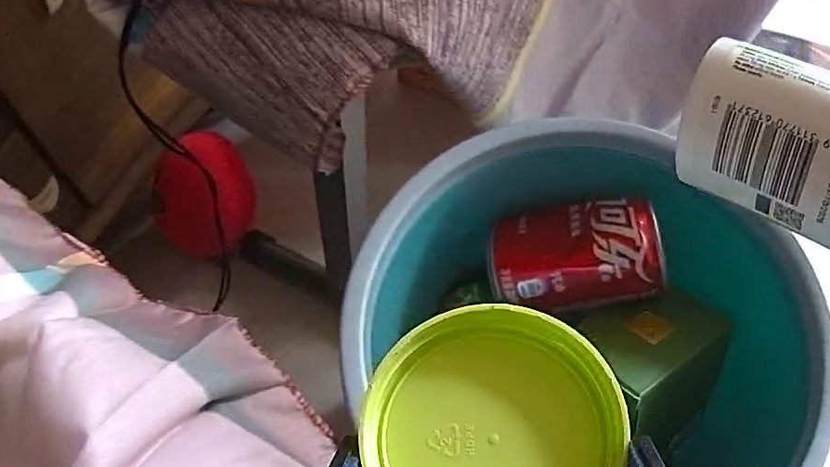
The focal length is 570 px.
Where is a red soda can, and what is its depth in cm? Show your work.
Location: (583, 253)
Opposite edges: (490, 272), (660, 240)
Size in the image = √((660 − 490)² + (272 − 240)²) = 173 px
Physical size ≈ 9.1 cm
Depth = focal length × physical size / size in the image = 570 × 9.1 / 173 = 30.0 cm
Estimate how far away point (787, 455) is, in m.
0.232
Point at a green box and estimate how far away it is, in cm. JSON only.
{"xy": [660, 345], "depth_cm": 29.6}
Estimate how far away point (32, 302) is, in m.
0.150
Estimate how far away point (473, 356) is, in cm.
12.4
